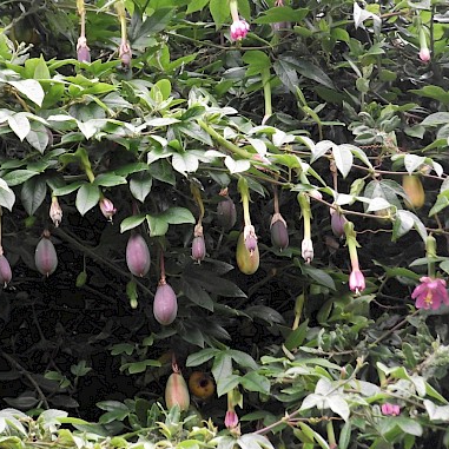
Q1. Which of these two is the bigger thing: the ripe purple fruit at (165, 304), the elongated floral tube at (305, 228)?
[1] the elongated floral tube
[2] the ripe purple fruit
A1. [1] the elongated floral tube

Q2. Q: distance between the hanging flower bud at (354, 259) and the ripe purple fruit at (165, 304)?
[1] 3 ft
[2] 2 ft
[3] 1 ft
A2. [3] 1 ft

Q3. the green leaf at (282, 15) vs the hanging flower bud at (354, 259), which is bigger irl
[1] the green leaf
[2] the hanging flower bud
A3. [2] the hanging flower bud

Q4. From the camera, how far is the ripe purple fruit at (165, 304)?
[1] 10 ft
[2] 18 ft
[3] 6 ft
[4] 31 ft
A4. [3] 6 ft

